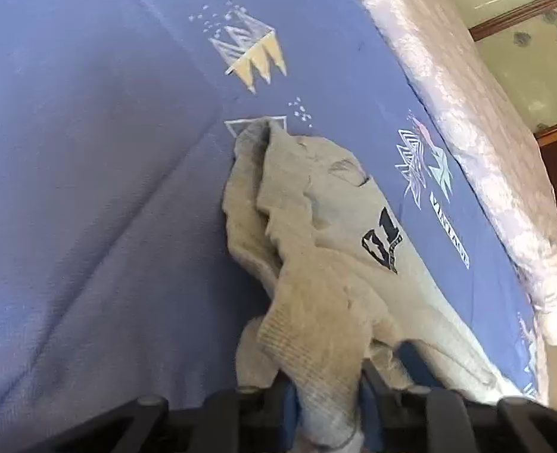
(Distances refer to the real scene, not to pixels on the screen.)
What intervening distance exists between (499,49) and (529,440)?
2315 mm

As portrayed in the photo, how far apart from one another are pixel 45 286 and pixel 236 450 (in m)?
0.159

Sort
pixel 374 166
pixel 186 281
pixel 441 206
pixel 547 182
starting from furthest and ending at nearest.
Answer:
pixel 547 182 > pixel 441 206 > pixel 374 166 > pixel 186 281

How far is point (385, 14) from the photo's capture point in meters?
0.826

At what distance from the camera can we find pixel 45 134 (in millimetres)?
218

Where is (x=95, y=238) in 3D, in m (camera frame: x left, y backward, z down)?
(0.100, -0.224, 0.005)

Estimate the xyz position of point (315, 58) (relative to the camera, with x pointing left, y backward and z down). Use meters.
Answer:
(-0.043, -0.541, -0.218)

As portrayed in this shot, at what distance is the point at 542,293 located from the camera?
42.44 inches

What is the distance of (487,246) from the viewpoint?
0.916 m

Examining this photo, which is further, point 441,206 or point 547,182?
point 547,182

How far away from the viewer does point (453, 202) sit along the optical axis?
82.4cm

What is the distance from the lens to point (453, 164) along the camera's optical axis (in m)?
0.918

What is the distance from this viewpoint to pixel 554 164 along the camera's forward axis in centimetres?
227.1

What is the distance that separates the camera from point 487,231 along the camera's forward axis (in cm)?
95.7

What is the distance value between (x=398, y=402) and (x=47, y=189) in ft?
0.653

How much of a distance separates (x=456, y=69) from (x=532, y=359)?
774 millimetres

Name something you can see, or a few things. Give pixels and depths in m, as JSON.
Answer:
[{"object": "pale quilt", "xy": [440, 66], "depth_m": 0.871}, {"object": "blue bedsheet", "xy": [25, 154], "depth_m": 0.205}]
